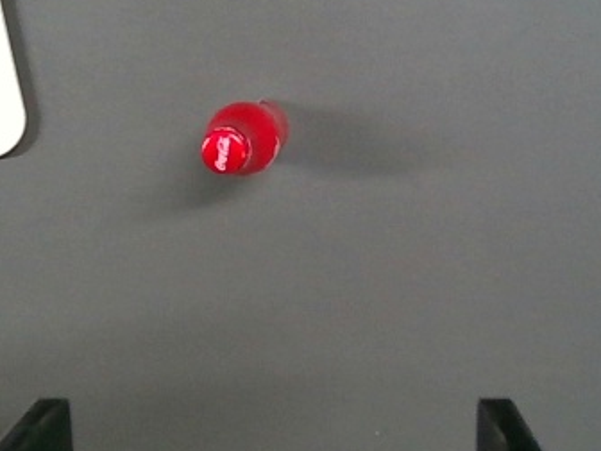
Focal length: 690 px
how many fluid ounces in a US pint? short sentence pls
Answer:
A US pint is 16 US fluid ounces.
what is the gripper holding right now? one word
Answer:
Nothing
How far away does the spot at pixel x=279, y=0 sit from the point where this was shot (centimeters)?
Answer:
56.8
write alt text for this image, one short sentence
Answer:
A wrist camera view looks down at a small red bottle on a plain grey surface, with dark gripper tips at the bottom corners.
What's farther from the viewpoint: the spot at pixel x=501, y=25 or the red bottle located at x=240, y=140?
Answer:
spot at pixel x=501, y=25
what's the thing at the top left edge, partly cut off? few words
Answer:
a white object with a rounded corner
